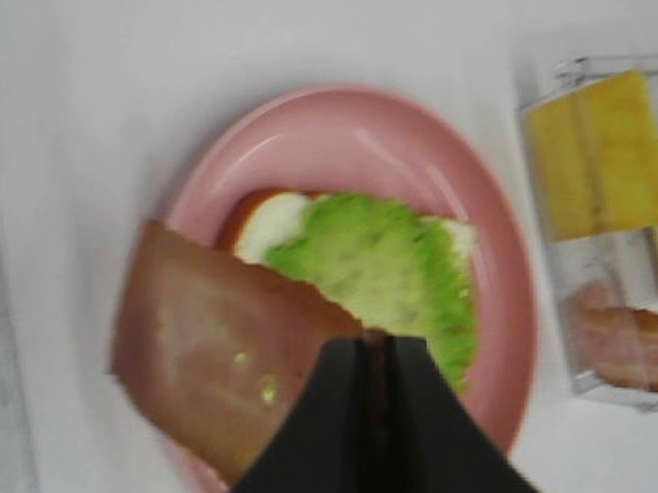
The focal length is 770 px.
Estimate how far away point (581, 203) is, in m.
0.436
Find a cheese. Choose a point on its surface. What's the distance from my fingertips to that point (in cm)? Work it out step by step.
Where the fingertips would meet: at (367, 393), depth ≈ 12.1 cm
Cheese: at (603, 172), depth ≈ 42.1 cm
Forward = object depth − fingertip depth = 42.1 − 12.1 = 30.0 cm
Right of the fingertips ≈ 12.7 cm
Down from the fingertips ≈ -4.1 cm
Distance = √(forward² + right² + down²) = √(30.0² + 12.7² + (-4.1)²) = 32.8 cm
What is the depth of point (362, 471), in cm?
9.3
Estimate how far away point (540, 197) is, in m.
0.466
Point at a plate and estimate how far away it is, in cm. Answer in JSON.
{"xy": [331, 137], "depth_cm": 37.1}
